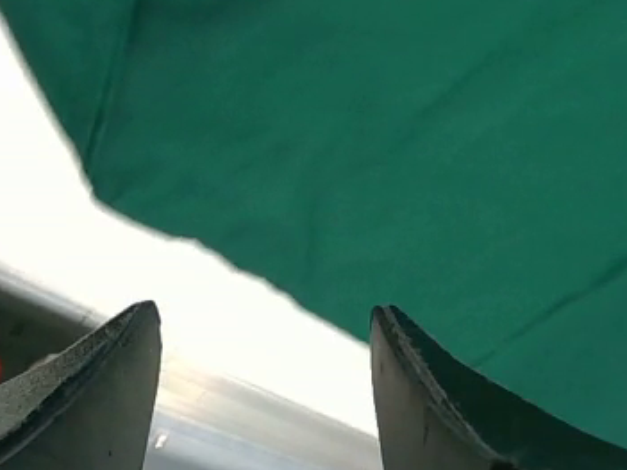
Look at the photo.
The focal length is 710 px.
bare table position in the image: bare table not visible
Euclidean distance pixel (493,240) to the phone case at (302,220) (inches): not in view
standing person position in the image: not in this picture
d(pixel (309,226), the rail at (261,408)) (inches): 6
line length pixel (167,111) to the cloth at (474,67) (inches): 6
